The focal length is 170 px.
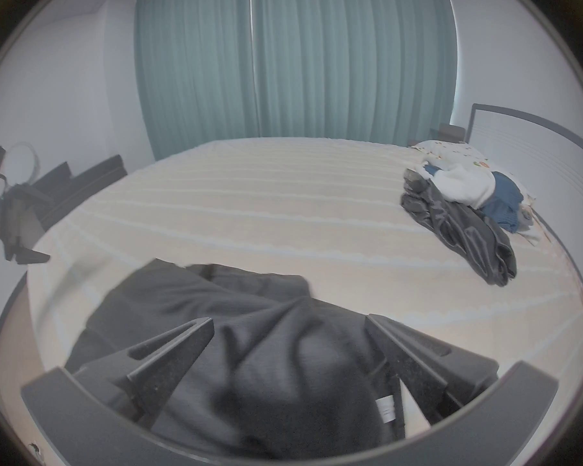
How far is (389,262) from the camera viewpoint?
0.19 metres

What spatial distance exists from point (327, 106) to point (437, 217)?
54.71 inches

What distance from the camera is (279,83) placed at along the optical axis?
1116 mm

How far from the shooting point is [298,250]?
208mm

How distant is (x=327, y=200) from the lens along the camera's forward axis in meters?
0.31

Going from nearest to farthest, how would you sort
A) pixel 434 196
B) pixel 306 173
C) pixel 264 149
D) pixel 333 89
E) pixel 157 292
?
pixel 157 292 < pixel 434 196 < pixel 306 173 < pixel 264 149 < pixel 333 89

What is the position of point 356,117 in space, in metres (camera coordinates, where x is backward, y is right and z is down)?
(-1.176, 0.544, -0.954)

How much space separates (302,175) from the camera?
42.0 cm

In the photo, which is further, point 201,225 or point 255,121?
point 255,121

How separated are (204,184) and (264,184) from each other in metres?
0.17

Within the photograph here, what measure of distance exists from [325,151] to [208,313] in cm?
72.4

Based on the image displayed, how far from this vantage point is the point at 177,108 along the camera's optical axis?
1319 millimetres

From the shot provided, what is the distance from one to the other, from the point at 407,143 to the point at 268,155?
1358mm

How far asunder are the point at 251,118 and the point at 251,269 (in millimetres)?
1624

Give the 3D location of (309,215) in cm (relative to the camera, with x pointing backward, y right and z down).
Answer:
(-27.0, 3.0, -2.9)

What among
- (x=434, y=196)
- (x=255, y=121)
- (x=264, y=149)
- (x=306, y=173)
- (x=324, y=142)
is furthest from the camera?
(x=255, y=121)

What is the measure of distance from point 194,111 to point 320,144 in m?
1.50

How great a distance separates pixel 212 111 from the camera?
1.33 metres

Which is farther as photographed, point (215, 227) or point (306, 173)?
point (306, 173)

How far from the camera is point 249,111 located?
4.264 ft

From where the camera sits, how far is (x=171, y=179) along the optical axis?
47.2cm

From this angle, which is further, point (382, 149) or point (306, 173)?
point (382, 149)

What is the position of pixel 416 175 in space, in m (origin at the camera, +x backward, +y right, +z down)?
(-0.262, 0.234, -0.108)
